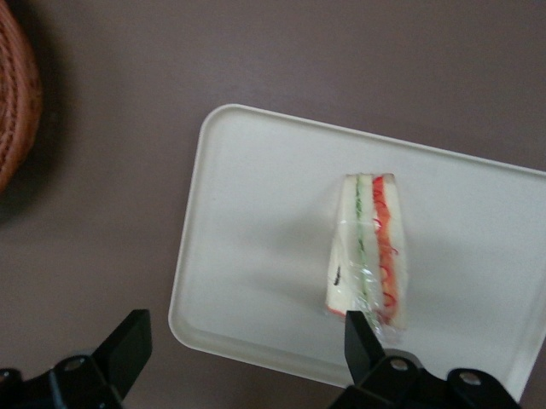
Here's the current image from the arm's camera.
estimated depth of the tray at (x=256, y=247) ... 34.7 cm
depth reading for the surface at (x=288, y=165) ... 33.0 cm
depth of the surface at (x=133, y=33) ... 32.7 cm
the surface at (x=173, y=112) depth from viewpoint ... 33.6 cm
viewer distance to the surface at (x=275, y=317) ... 35.7 cm
the surface at (x=347, y=111) distance from lens ... 31.8 cm
